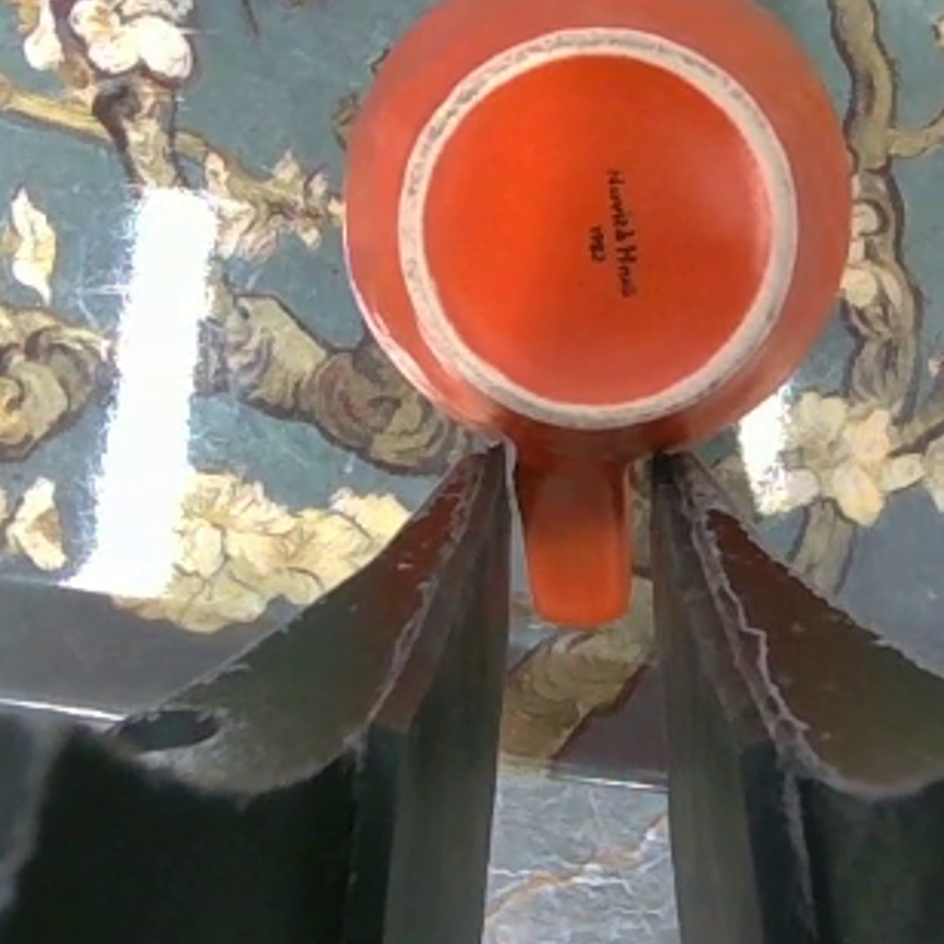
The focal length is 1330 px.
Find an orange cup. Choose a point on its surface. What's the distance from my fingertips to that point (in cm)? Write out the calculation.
Where the fingertips would meet: at (576, 478), depth ≈ 15.0 cm
Orange cup: at (593, 148), depth ≈ 12.4 cm
Forward = object depth - fingertip depth = 12.4 - 15.0 = -2.6 cm
Right of the fingertips ≈ 0.2 cm
Down from the fingertips ≈ -3.4 cm
Total distance = √(forward² + right² + down²) = √((-2.6)² + 0.2² + (-3.4)²) = 4.3 cm
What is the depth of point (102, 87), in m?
0.178
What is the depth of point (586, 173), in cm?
12.5
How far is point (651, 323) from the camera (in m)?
0.127
